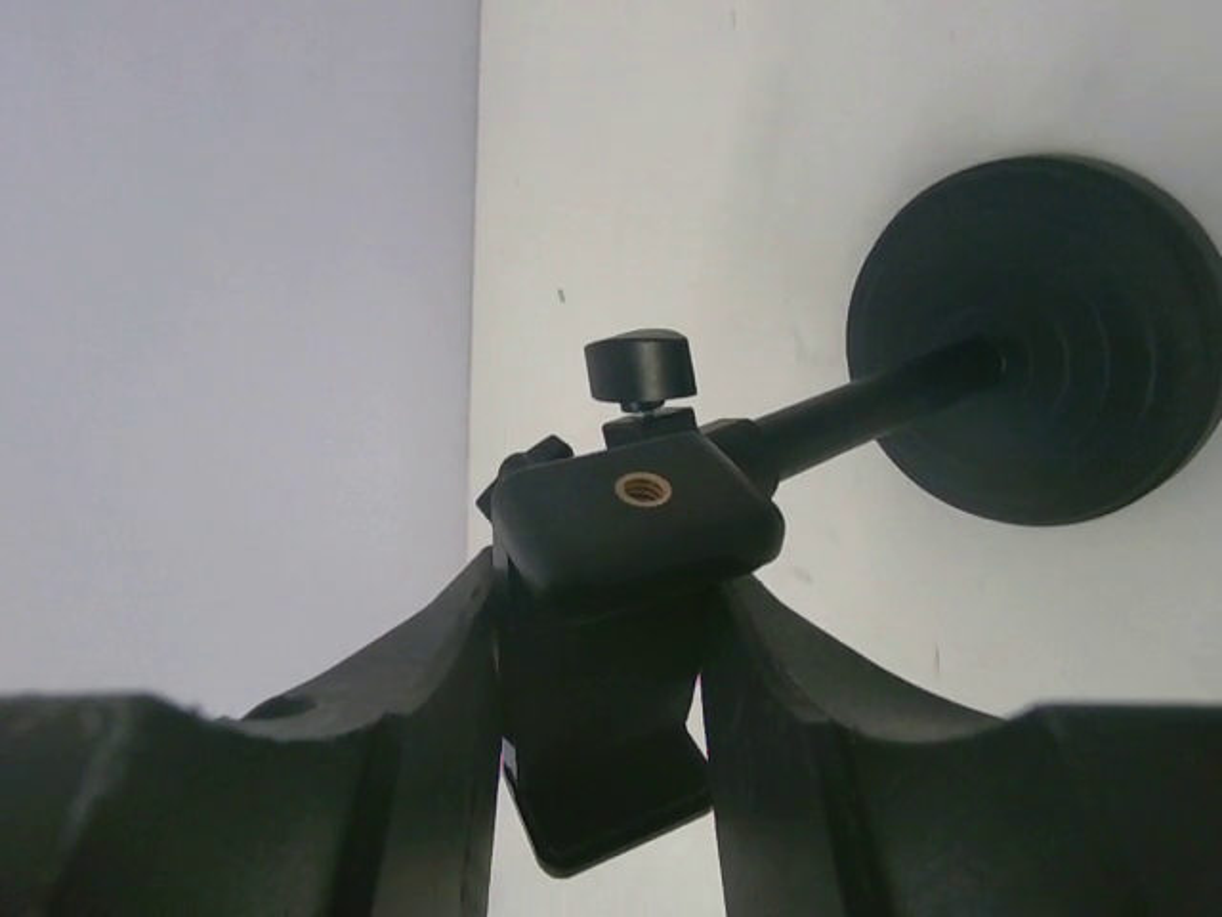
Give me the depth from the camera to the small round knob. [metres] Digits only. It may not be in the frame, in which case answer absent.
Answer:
0.148
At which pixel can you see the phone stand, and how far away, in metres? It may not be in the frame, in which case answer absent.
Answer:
(841, 413), 0.180 m
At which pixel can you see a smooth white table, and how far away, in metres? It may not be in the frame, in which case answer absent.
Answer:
(631, 155), 0.349 m
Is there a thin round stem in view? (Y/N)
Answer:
Y
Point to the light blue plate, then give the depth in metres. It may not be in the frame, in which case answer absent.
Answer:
absent
